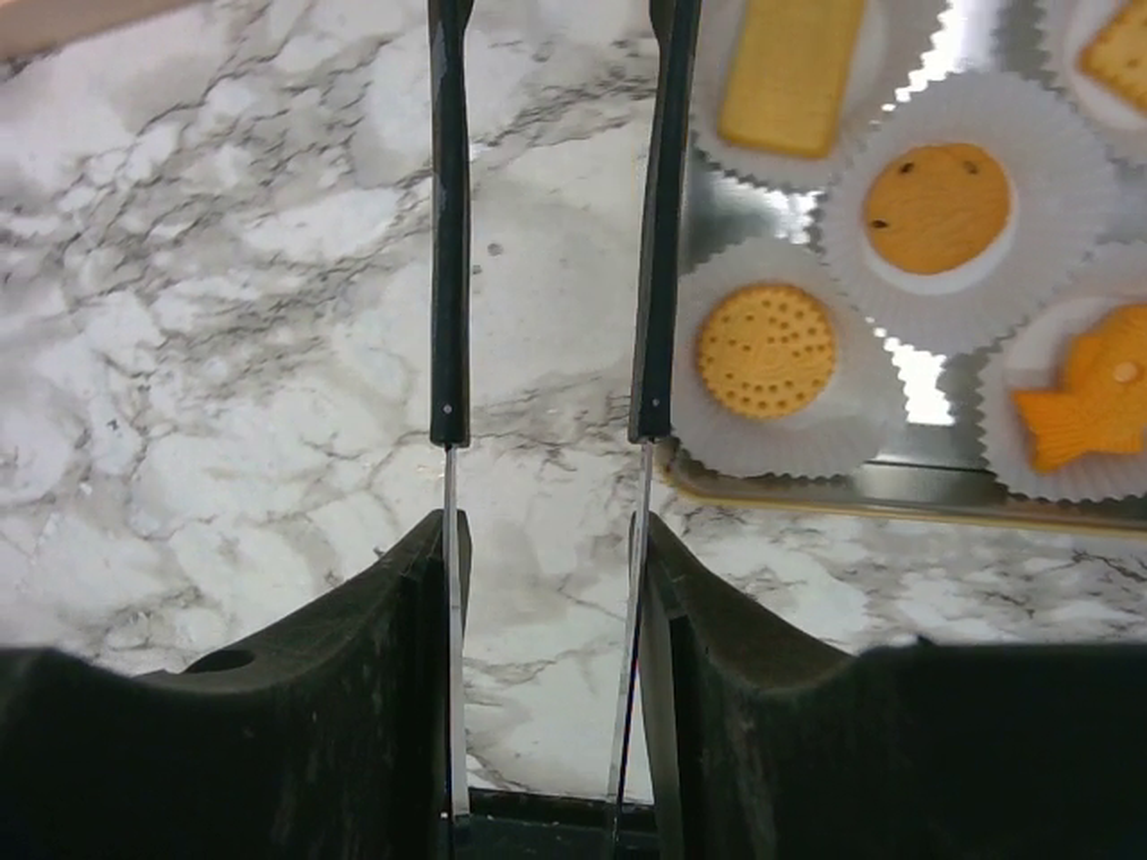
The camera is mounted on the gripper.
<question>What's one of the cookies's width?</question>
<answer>About 48 millimetres</answer>
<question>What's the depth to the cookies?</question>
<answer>About 249 millimetres</answer>
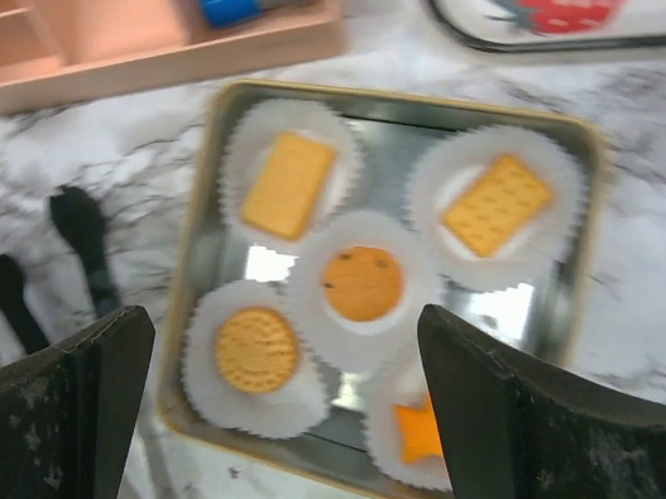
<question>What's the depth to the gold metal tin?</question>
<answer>About 245 millimetres</answer>
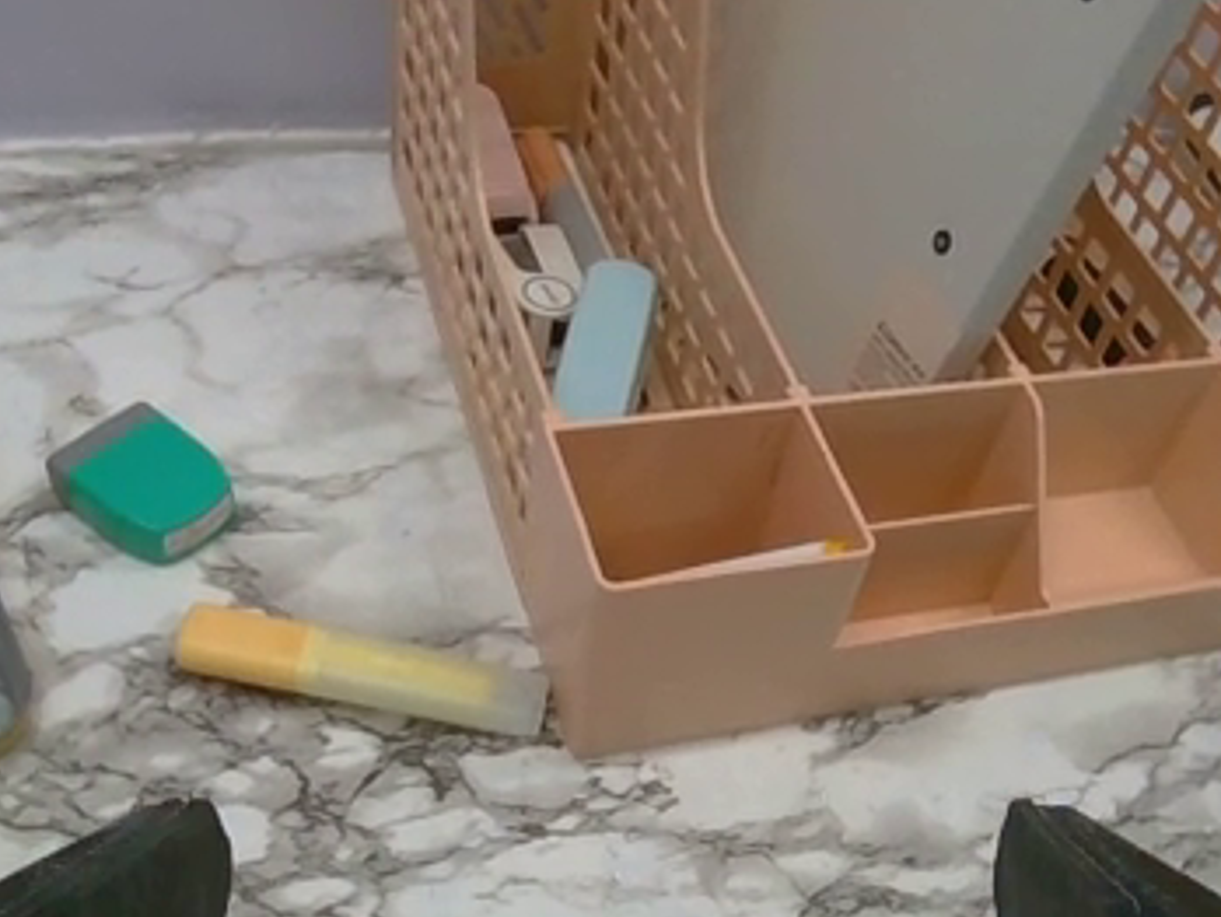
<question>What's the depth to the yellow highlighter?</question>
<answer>About 433 millimetres</answer>
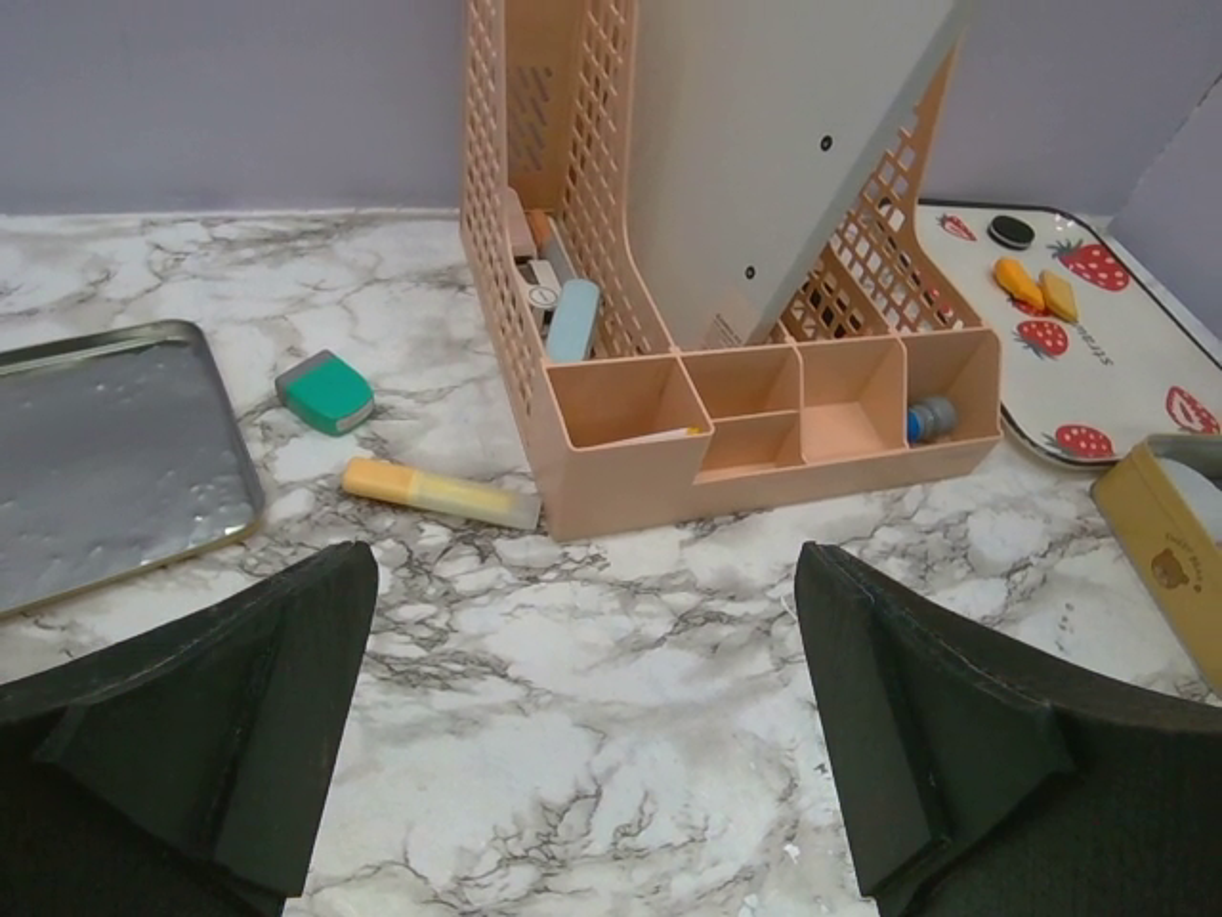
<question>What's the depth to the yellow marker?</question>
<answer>About 445 millimetres</answer>
